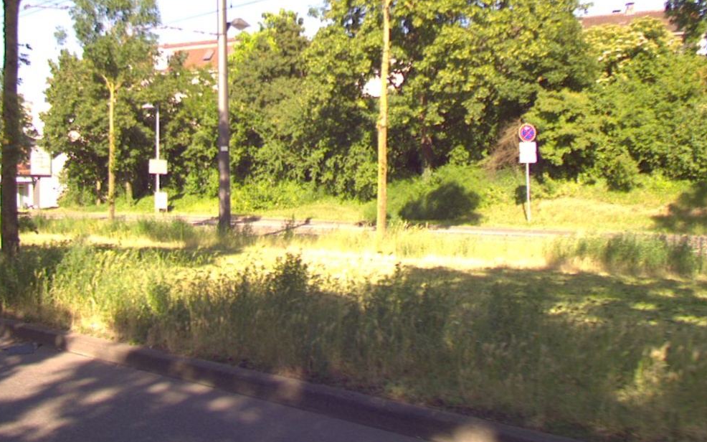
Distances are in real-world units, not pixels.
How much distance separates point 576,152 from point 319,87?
42.5 feet

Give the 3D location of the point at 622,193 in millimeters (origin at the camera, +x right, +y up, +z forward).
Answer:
(9058, 965, 25677)

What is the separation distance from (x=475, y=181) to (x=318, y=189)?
34.7 ft

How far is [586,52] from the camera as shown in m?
26.9

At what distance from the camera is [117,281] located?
8166mm

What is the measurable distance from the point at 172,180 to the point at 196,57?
86.1 feet

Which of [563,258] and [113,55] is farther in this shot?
[113,55]

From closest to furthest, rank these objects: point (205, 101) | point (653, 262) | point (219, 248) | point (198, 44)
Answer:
1. point (653, 262)
2. point (219, 248)
3. point (205, 101)
4. point (198, 44)

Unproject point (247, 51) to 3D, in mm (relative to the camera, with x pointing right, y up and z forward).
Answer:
(-7518, 11703, 49710)

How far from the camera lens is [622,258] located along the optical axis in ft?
42.2

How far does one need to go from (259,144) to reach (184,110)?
6.84m

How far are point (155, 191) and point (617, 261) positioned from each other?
35416mm

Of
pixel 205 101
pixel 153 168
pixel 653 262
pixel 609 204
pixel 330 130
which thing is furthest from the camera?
pixel 205 101

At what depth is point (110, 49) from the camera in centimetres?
2203

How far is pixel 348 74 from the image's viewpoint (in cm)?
3007

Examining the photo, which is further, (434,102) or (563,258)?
(434,102)

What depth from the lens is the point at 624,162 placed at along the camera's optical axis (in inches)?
964

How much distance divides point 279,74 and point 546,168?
21.5 metres

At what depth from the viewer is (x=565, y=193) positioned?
26868mm

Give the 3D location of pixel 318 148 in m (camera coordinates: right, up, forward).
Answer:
(-1.92, 3.78, 38.13)

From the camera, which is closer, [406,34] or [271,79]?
[406,34]

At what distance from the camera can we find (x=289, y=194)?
38.5 m

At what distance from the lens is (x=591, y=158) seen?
26.9 meters
